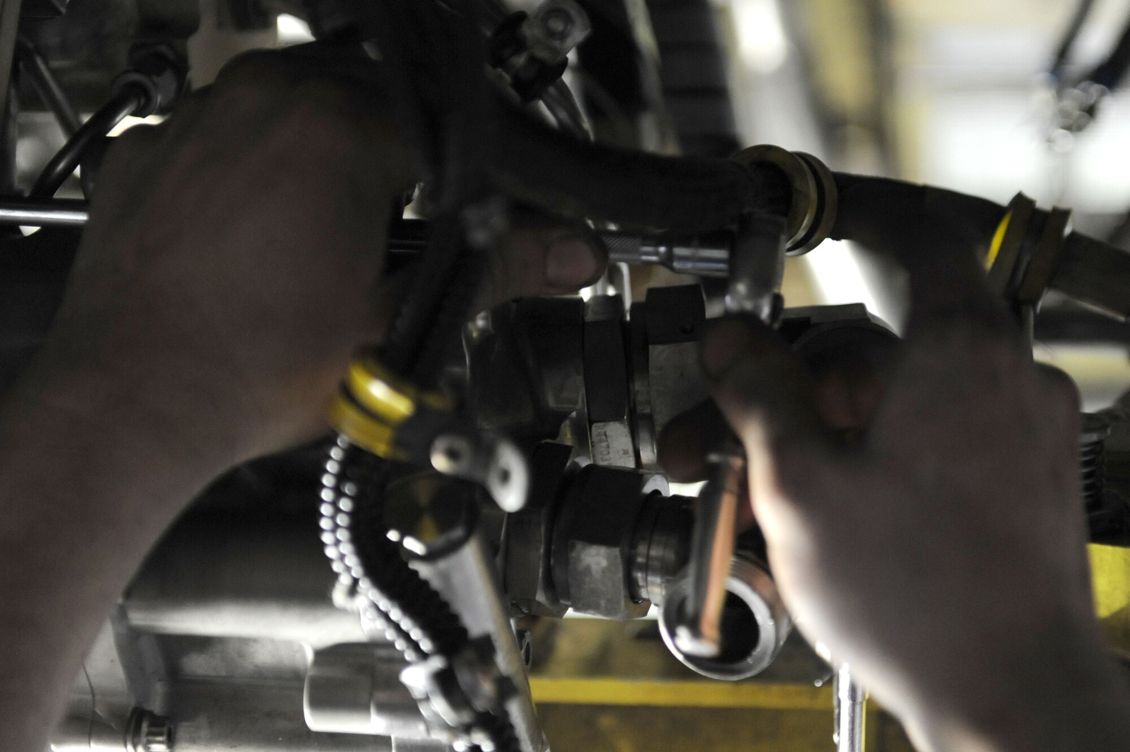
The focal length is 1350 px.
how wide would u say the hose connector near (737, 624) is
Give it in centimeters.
4.8 centimetres
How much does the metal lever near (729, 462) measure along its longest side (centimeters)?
15.4 centimetres
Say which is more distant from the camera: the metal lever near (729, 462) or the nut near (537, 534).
The nut
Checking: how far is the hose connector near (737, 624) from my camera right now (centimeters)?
54.0 centimetres
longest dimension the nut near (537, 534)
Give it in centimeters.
7.1 centimetres
